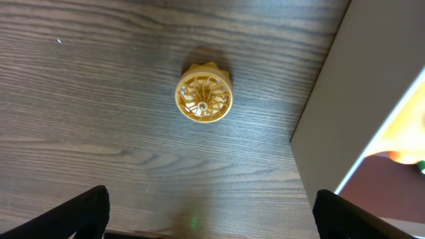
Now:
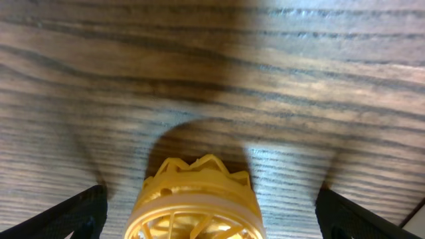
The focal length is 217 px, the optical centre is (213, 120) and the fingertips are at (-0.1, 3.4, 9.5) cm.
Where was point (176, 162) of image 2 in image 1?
[196, 64]
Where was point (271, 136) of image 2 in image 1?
[237, 52]
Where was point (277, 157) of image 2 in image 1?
[241, 63]
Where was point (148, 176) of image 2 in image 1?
[184, 71]
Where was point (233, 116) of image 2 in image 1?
[220, 42]
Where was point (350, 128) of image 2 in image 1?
[270, 48]
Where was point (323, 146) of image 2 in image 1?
[260, 57]
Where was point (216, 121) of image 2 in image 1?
[214, 44]
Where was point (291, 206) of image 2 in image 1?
[250, 92]
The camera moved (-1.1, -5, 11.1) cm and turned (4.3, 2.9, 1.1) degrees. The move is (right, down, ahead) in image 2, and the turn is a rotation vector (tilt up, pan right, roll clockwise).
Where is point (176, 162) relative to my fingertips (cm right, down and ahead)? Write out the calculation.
Same point in image 1: (196, 64)
Lens distortion: small
With the camera's turn undone = (196, 64) rotated by (-4.3, -2.9, -1.1) degrees = (184, 81)
Shift in y = 81 - 162 = -81 px
Pixels from centre = 81 - 120 = -39 px
Depth = (focal length * move down - pixels from centre * move ahead) / shift = (217 * (-5) - (-39) * 11.1) / (-81) = (-1085 - (-432.9)) / (-81) = -652.1 / (-81) = 8.1 cm
Right of the camera = (x - centre x) * depth / focal length = (176 - 213) * 8.1 / 217 = -1.4 cm
Down from the camera = (y - centre y) * depth / focal length = (162 - 120) * 8.1 / 217 = 1.6 cm
From the fingertips = (right, down, depth) - fingertips = (-1.4, 1.6, 8.1) - (-0.1, 3.4, 9.5) = (-1.3, -1.8, -1.4) cm
Between the fingers? no
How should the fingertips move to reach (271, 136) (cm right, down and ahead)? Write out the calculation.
Same point in image 1: (237, 52)
Lens distortion: small
With the camera's turn undone = (237, 52) rotated by (-4.3, -2.9, -1.1) degrees = (224, 69)
Shift in y = 69 - 136 = -67 px
Pixels from centre = 69 - 120 = -51 px
Depth = (focal length * move down - pixels from centre * move ahead) / shift = (217 * (-5) - (-51) * 11.1) / (-67) = (-1085 - (-566.1)) / (-67) = -518.9 / (-67) = 7.7 cm
Right of the camera = (x - centre x) * depth / focal length = (271 - 213) * 7.7 / 217 = 2.1 cm
Down from the camera = (y - centre y) * depth / focal length = (136 - 120) * 7.7 / 217 = 0.6 cm
From the fingertips = (right, down, depth) - fingertips = (2.1, 0.6, 7.7) - (-0.1, 3.4, 9.5) = (2.2, -2.8, -1.8) cm
Between the fingers? no
